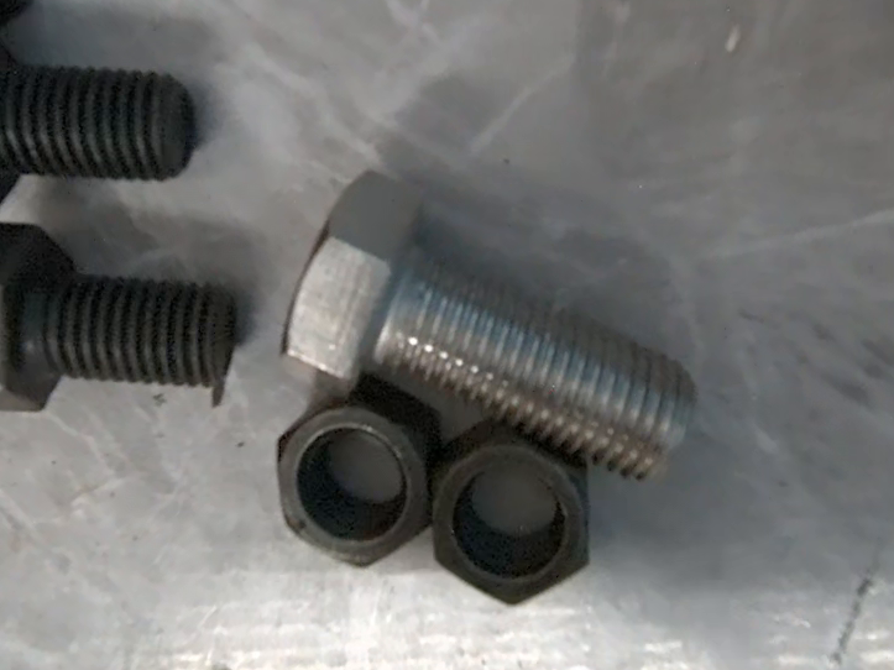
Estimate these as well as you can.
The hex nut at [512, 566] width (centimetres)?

About 2.2 cm.

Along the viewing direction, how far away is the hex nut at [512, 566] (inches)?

About 4.4 in.

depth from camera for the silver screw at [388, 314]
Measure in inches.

About 3.8 in.

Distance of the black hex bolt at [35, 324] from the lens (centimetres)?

About 10.9 cm.

